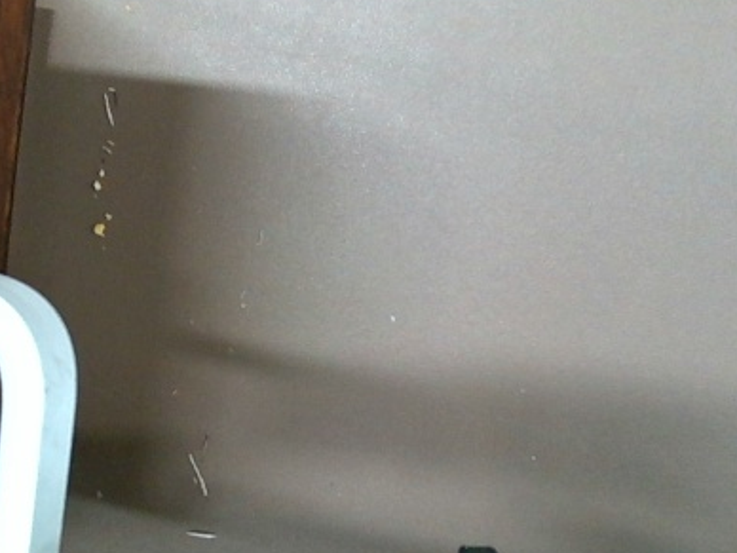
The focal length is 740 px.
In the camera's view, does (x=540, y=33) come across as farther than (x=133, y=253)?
No

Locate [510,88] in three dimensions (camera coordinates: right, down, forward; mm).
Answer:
(47, -63, 255)

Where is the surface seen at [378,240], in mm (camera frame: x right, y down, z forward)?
(3, -13, 264)

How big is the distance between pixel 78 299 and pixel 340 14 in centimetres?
14.5

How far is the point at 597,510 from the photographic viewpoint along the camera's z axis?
0.263 metres

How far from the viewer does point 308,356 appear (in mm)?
270

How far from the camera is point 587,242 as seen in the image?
0.256 meters

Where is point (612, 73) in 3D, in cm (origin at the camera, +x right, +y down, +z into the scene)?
(7.9, -6.7, 25.1)

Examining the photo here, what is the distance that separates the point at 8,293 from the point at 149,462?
0.590 ft

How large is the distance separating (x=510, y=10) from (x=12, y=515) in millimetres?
216

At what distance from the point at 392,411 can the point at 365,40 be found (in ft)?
0.432

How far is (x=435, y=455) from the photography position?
26.8 centimetres

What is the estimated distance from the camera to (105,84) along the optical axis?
0.269m

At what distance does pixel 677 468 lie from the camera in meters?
0.259

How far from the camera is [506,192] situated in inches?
10.16

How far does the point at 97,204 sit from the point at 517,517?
19.3cm

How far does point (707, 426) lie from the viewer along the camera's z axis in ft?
0.844

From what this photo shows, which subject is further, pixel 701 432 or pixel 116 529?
pixel 116 529

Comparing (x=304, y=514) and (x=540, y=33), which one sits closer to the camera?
(x=540, y=33)

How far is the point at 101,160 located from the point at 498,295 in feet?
0.508

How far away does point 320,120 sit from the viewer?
263mm
